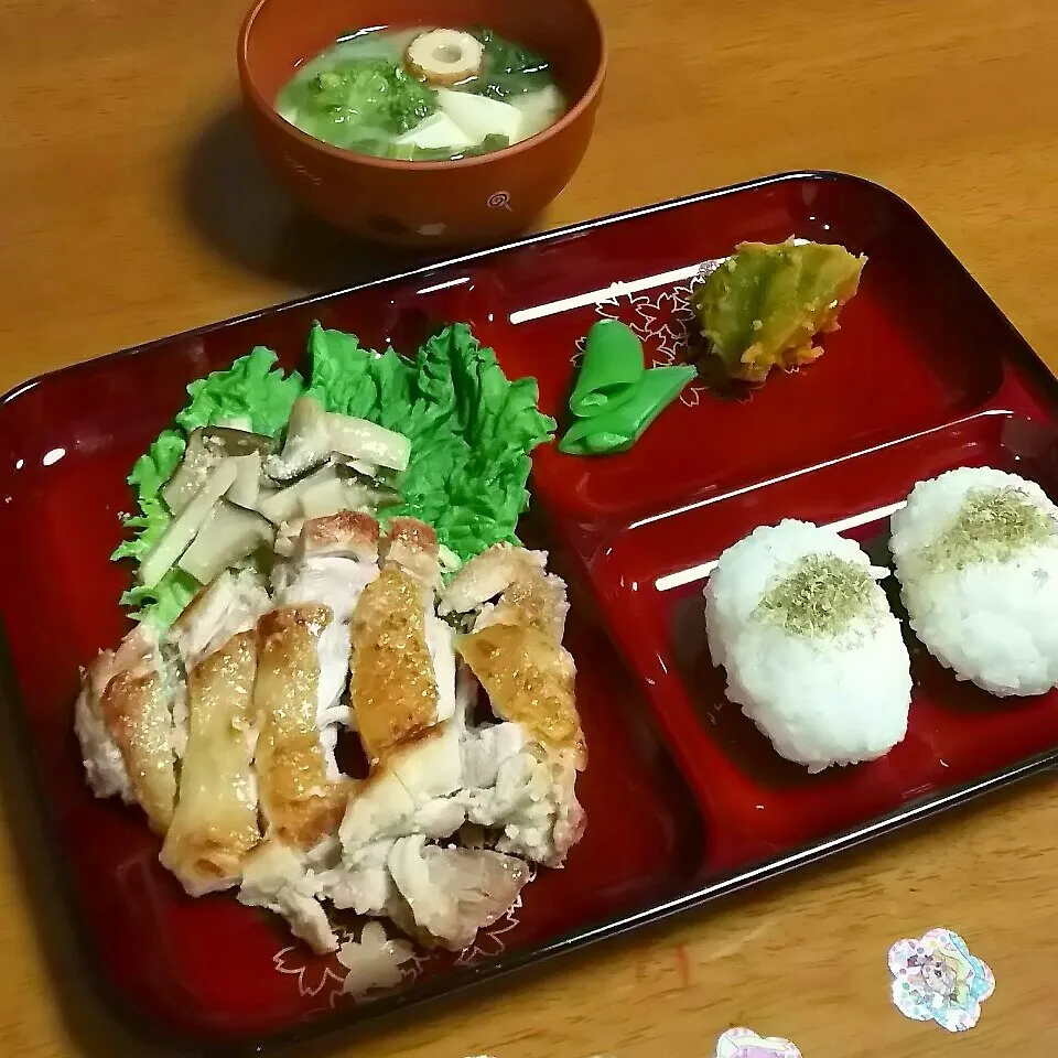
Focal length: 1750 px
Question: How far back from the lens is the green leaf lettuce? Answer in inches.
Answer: 21.5 in

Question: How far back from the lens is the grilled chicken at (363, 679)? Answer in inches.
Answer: 18.6 in

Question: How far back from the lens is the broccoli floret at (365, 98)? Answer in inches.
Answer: 22.6 in

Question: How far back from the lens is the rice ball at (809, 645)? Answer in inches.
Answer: 19.7 in

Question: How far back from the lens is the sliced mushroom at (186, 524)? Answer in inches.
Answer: 20.0 in

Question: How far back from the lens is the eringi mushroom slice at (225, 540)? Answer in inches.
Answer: 20.0 in

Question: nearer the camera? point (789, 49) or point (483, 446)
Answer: Point (483, 446)

